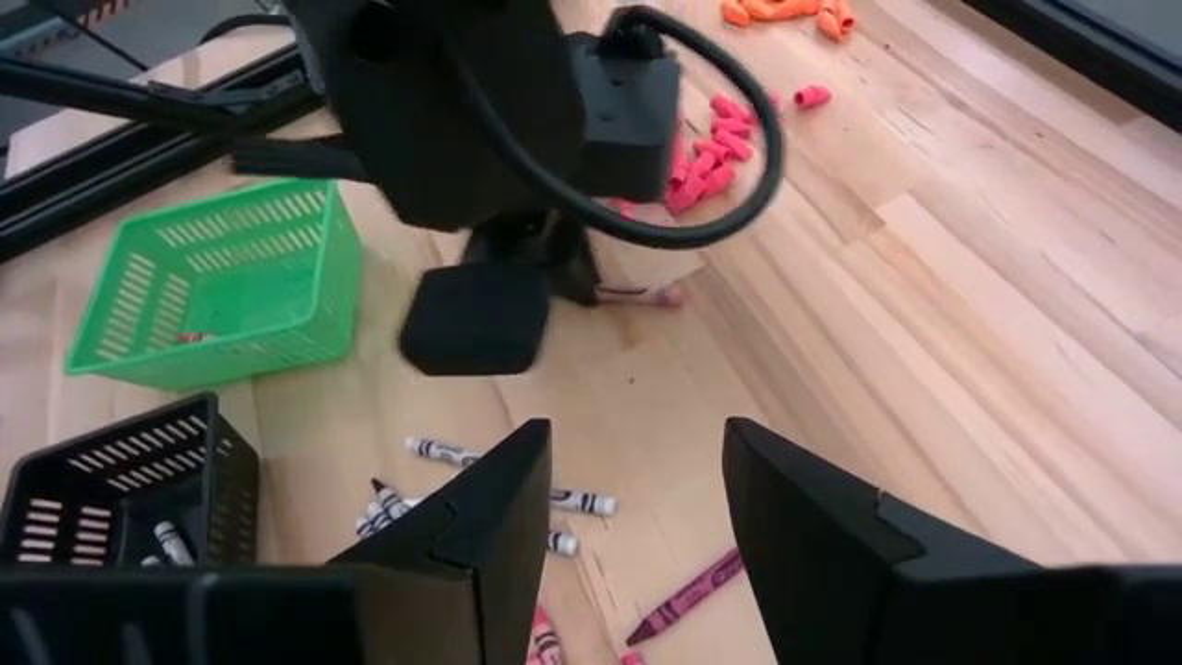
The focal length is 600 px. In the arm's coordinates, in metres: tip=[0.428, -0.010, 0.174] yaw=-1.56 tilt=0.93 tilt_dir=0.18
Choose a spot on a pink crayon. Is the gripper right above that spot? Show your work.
Pink crayon: at (721, 573)
Spot straight below the gripper: (703, 593)
Offset right in the picture ~ 0.008 m
Offset up in the picture ~ 0.008 m
Picture right, in the arm's axes = (cos(yaw), sin(yaw)) = (cos(-1.56), sin(-1.56)) = (0.011, -1.000)
Picture up, in the arm's axes = (-sin(yaw), cos(yaw)) = (1.000, 0.011)
Move = offset right * picture right + offset up * picture up = 0.008 * (0.011, -1.000) + 0.008 * (1.000, 0.011) = (0.008, -0.008) m
Goal = tip + move = (0.428, -0.010) + (0.008, -0.008) = (0.436, -0.018) m
Length of the move = sqrt(0.008**2 + (-0.008)**2) = 0.011 m
Lined up (within 0.02 m)? 0.011 < 0.02, so yes
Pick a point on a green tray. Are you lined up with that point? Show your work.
Green tray: at (224, 302)
Spot straight below the gripper: (703, 593)
Offset right in the picture ~ -0.301 m
Offset up in the picture ~ 0.189 m
Picture right, in the arm's axes = (cos(yaw), sin(yaw)) = (cos(-1.56), sin(-1.56)) = (0.011, -1.000)
Picture up, in the arm's axes = (-sin(yaw), cos(yaw)) = (1.000, 0.011)
Move = offset right * picture right + offset up * picture up = -0.301 * (0.011, -1.000) + 0.189 * (1.000, 0.011) = (0.186, 0.303) m
Goal = tip + move = (0.428, -0.010) + (0.186, 0.303) = (0.614, 0.293) m
Length of the move = sqrt(0.186**2 + 0.303**2) = 0.356 m
Lined up (within 0.02 m)? 0.356 >= 0.02, so no
